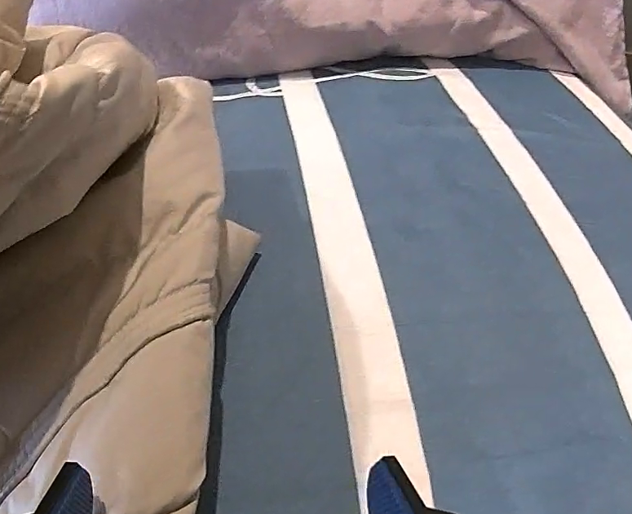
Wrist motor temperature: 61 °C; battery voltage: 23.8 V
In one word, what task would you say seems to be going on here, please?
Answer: Folding
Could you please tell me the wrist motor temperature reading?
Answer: The wrist motor temperature is 61 °C.
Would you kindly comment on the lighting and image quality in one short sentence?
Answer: The scene is fairly well lit, though the image looks a little soft and grainy.
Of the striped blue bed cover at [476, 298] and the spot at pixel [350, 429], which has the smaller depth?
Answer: The spot at pixel [350, 429]
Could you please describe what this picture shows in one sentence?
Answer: A tan garment or padded fabric item lies on a blue surface with white stripes, with a pinkish-purple pillow and a thin white cord at the far end and two dark gripper tips at the bottom edge.
